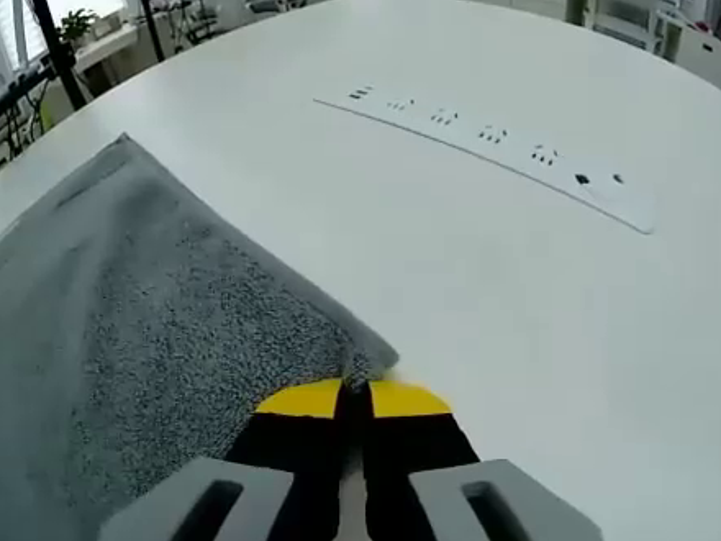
As for the power strip at pixel [489, 146] and the surface at [523, 7], the farther away is the surface at [523, 7].
From the camera's viewpoint, the farther of the surface at [190, 302] and the surface at [112, 158] is the surface at [112, 158].
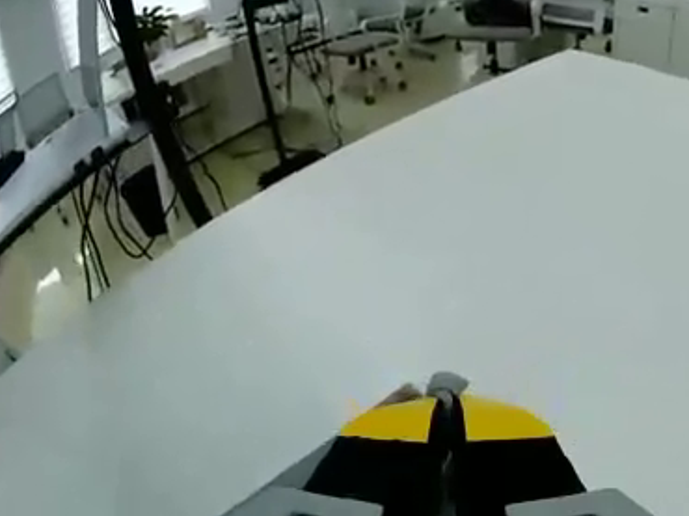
As for the surface at [451, 369] and the bare white table at pixel [565, 235], the farther away is the bare white table at pixel [565, 235].
From the camera's viewpoint, the farther of the surface at [565, 84] and the surface at [483, 423] is the surface at [565, 84].
